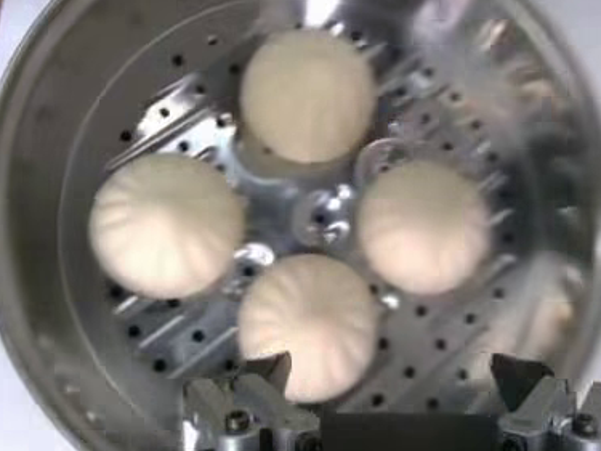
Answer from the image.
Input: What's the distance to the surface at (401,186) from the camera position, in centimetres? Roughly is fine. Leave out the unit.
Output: 28
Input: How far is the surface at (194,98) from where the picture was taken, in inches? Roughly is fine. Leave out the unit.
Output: 13
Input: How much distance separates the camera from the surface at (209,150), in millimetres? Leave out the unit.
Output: 318
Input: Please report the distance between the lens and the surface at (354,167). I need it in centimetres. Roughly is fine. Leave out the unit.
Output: 32
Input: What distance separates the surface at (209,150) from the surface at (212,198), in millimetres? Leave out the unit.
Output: 56
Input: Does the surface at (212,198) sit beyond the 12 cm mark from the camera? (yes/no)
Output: yes
